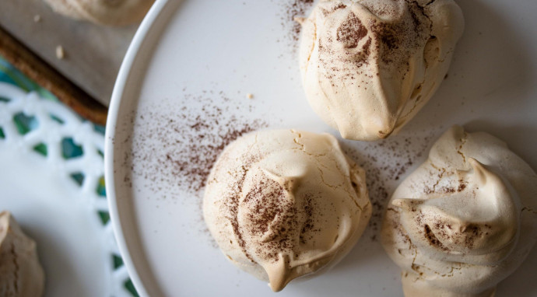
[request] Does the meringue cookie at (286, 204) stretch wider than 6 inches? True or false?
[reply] False
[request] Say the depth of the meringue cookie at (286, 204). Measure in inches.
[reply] 10.1 inches
